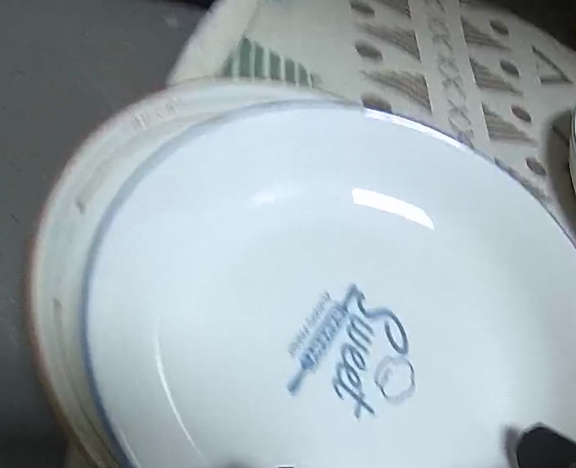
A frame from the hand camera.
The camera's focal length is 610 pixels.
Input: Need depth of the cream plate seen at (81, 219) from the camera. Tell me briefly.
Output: Close to 0.194 m.
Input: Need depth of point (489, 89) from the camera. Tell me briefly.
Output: Close to 0.401 m.
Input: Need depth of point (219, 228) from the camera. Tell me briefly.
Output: Close to 0.209 m.
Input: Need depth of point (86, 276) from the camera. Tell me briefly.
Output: Close to 0.168 m.
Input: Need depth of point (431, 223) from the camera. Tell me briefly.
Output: Close to 0.241 m.
